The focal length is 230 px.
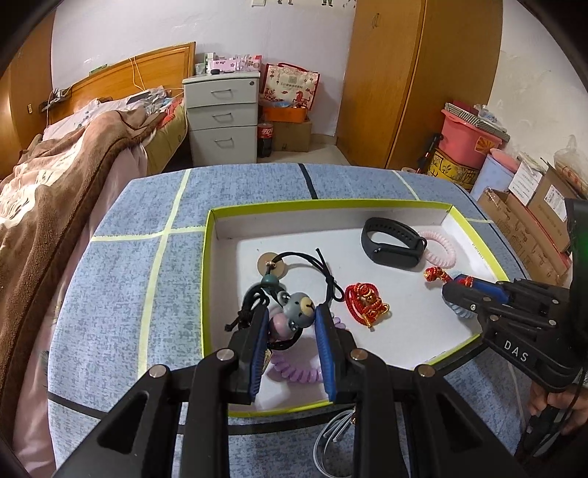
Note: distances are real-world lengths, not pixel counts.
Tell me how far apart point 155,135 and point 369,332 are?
1007 millimetres

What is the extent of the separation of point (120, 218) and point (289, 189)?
0.663ft

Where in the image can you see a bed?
(54, 191)

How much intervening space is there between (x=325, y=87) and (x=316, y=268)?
5.464 ft

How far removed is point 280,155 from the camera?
141.9 centimetres

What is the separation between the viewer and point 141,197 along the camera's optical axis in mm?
227

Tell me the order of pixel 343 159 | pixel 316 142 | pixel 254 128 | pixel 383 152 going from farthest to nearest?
pixel 316 142, pixel 343 159, pixel 254 128, pixel 383 152

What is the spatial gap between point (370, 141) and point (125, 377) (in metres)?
1.315

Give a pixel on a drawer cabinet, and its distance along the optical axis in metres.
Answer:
(220,117), 0.995 metres

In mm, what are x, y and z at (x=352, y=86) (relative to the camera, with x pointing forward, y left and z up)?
(1151, -406, 1092)

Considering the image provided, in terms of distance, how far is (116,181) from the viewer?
0.432 meters

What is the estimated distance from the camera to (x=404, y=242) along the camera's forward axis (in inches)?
8.28

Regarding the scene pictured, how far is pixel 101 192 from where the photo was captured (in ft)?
1.273

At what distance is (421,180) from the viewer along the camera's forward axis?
319 millimetres

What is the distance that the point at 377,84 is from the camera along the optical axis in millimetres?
871

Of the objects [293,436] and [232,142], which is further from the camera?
[232,142]

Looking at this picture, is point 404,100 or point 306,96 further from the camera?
point 306,96

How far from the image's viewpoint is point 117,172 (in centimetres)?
44.0

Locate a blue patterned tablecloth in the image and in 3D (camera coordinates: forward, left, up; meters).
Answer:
(122, 293), at (0.146, 0.138, -0.033)

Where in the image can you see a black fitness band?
(393,244)

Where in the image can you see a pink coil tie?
(440, 248)

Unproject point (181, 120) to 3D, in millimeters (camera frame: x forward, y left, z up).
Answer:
(907, 554, 676)

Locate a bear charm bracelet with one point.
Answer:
(299, 306)
